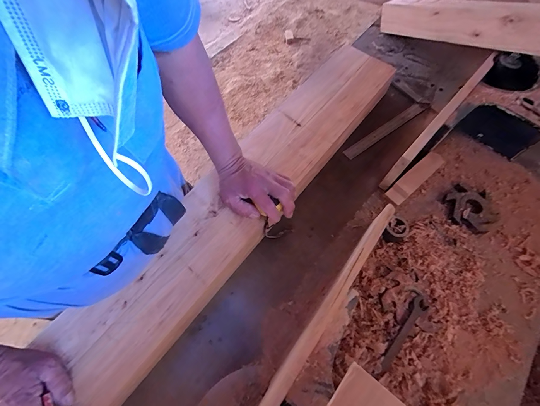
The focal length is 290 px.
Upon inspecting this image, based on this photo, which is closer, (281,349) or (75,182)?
(75,182)

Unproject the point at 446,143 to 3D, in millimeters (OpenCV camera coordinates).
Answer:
(468, -158, 756)

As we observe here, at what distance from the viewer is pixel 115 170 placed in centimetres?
22.2

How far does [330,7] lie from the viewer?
8.001 feet

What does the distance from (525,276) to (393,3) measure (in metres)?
0.838

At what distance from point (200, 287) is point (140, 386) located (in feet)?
0.654

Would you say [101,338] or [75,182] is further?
[101,338]

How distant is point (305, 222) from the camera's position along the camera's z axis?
61.1 cm

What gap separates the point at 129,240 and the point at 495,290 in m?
0.661

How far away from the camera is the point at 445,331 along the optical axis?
1.686 ft

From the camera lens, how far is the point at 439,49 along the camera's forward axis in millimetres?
830

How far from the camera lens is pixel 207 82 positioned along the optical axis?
0.419 m

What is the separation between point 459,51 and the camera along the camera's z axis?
0.787 meters

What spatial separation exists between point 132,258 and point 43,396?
0.214 metres

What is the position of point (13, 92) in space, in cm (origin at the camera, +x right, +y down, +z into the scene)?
(-14.0, -6.0, 15.6)

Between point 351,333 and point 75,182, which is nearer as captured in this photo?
point 75,182

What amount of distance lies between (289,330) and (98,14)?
1.667 feet

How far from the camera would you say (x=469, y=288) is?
0.556 metres

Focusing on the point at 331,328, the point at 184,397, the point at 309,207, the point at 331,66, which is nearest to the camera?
the point at 331,328

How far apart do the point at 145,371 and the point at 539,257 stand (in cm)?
79.6

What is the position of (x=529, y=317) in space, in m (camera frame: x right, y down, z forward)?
(0.494, 0.217, 0.544)

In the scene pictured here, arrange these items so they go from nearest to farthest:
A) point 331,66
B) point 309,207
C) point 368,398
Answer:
point 368,398 < point 309,207 < point 331,66

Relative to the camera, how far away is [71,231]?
275 millimetres
